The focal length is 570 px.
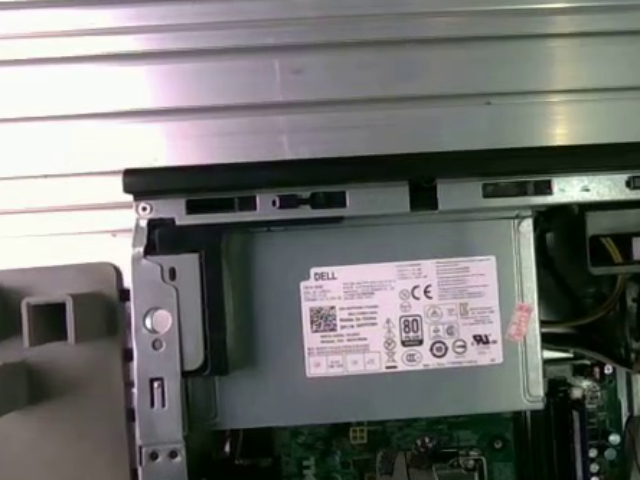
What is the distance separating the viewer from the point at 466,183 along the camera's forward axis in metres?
0.213

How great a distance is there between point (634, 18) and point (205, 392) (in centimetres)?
36.9

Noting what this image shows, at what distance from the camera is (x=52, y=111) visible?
15.71 inches

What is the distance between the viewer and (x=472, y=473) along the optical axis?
350mm

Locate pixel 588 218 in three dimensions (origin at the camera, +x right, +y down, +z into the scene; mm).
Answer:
(108, -9, 221)

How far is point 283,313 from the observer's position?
0.739ft

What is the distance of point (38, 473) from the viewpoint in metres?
0.381

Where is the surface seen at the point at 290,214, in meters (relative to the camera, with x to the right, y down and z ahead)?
(-0.011, -0.010, 0.217)

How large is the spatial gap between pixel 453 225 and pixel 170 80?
0.826ft

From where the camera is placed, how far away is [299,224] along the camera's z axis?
0.735ft

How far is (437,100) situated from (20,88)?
0.280m

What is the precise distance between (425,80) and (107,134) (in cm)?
21.7

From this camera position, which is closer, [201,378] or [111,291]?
[201,378]

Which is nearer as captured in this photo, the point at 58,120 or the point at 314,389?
the point at 314,389

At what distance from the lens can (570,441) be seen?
0.336m

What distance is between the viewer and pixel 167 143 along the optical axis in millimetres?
392

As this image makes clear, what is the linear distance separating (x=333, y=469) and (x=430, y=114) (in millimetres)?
241

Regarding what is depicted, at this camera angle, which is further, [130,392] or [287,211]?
[130,392]

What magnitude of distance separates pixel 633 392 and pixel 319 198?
10.72 inches

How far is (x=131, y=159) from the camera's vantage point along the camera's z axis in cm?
39.3

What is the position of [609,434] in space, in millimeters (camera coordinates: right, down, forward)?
(183, 123, 344)
